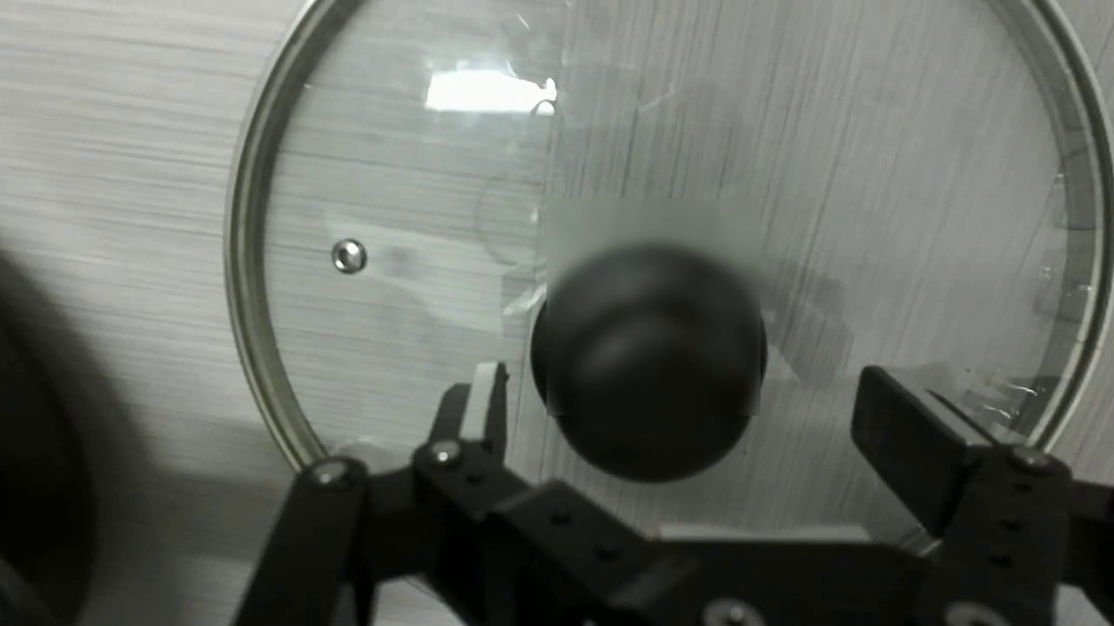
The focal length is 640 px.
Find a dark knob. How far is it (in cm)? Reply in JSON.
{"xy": [654, 366], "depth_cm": 15.4}
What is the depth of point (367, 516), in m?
0.10
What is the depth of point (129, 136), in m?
0.19
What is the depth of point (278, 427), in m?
0.22
